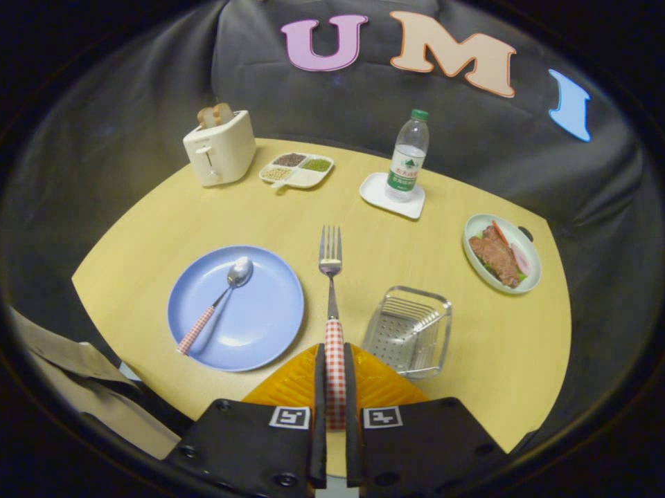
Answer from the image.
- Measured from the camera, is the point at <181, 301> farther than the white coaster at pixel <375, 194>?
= no
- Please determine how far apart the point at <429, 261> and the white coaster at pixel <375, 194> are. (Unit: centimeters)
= 20.8
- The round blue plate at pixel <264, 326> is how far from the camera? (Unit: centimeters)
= 28.4
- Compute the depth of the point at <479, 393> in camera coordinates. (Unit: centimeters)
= 20.9
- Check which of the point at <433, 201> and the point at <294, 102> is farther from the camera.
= point at <294, 102>
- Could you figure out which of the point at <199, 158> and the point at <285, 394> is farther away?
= point at <199, 158>
